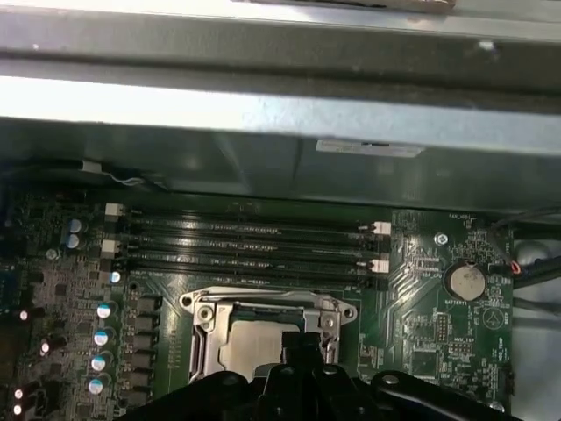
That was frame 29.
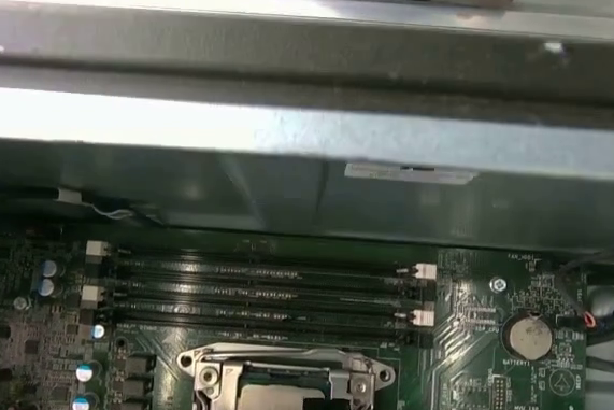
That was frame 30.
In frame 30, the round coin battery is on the right.
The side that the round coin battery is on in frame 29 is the right.
